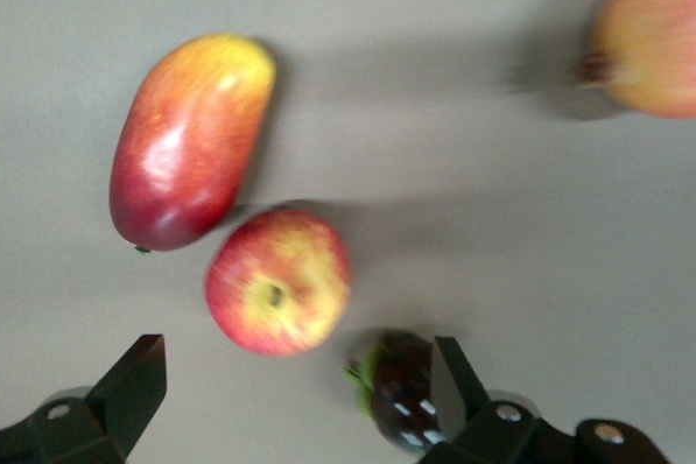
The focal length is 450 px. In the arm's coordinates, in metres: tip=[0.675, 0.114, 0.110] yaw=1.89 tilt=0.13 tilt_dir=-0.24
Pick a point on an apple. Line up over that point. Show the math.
Apple: at (278, 286)
Where the gripper would land: (312, 298)
Error right in the image: about -0.017 m
Error up in the image: about 0.007 m
Image right, in the arm's axes = (cos(yaw), sin(yaw)) = (cos(1.89), sin(1.89)) = (-0.314, 0.949)
Image up, in the arm's axes = (-sin(yaw), cos(yaw)) = (-0.949, -0.314)
Move = error right * image right + error up * image up = -0.017 * (-0.314, 0.949) + 0.007 * (-0.949, -0.314) = (-0.001, -0.018) m
New position = tip + move = (0.675, 0.114) + (-0.001, -0.018) = (0.674, 0.096) m
Length of the move = sqrt((-0.001)^2 + (-0.018)^2) = 0.018 m
Already lined up (within 0.02 m)? 0.018 < 0.02, so yes
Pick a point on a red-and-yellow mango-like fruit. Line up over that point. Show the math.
Red-and-yellow mango-like fruit: at (195, 119)
Where the gripper would land: (312, 298)
Error right in the image: about -0.053 m
Error up in the image: about 0.085 m
Image right, in the arm's axes = (cos(yaw), sin(yaw)) = (cos(1.89), sin(1.89)) = (-0.314, 0.949)
Image up, in the arm's axes = (-sin(yaw), cos(yaw)) = (-0.949, -0.314)
Move = error right * image right + error up * image up = -0.053 * (-0.314, 0.949) + 0.085 * (-0.949, -0.314) = (-0.064, -0.077) m
New position = tip + move = (0.675, 0.114) + (-0.064, -0.077) = (0.611, 0.037) m
Length of the move = sqrt((-0.064)^2 + (-0.077)^2) = 0.100 m
Already lined up (within 0.02 m)? 0.100 >= 0.02, so no
